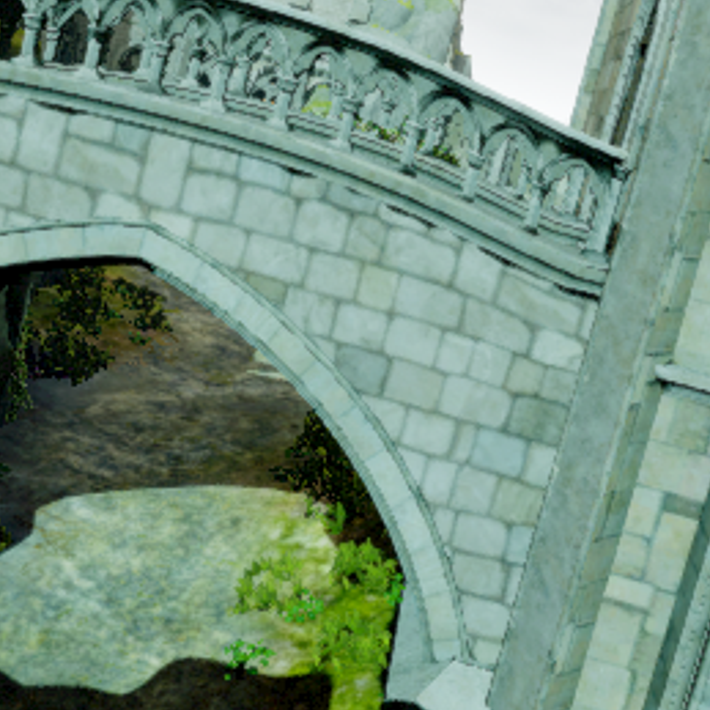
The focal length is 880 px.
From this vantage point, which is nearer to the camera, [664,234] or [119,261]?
[664,234]

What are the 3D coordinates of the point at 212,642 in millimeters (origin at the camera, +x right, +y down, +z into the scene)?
(-1773, 3525, 12473)

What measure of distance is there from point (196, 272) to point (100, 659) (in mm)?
5532

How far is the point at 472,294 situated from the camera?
28.2 ft

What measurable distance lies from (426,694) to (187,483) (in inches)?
287

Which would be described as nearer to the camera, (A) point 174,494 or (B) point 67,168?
(B) point 67,168

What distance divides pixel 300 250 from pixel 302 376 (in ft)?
4.16

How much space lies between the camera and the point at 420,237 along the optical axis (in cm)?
851

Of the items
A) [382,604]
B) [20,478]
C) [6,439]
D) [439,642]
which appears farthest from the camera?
[6,439]

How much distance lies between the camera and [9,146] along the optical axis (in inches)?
350

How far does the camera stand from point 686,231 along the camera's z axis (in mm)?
7596

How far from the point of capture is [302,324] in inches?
352

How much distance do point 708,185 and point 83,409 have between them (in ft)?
44.6

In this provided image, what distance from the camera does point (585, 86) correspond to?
569 inches

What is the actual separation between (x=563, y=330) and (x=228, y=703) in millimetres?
6186

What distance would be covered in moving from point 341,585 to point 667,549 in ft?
18.6

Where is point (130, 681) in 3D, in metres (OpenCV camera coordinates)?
(-2.61, 3.70, 11.70)

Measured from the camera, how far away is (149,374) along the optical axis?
2059cm

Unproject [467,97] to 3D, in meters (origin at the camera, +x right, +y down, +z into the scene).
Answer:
(1.11, -2.54, 8.24)

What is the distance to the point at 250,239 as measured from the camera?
345 inches

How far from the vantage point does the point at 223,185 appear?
865 centimetres

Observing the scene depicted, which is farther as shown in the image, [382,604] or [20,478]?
[20,478]

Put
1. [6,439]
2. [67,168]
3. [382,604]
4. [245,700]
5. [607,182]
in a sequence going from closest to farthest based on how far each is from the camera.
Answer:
[607,182]
[67,168]
[245,700]
[382,604]
[6,439]
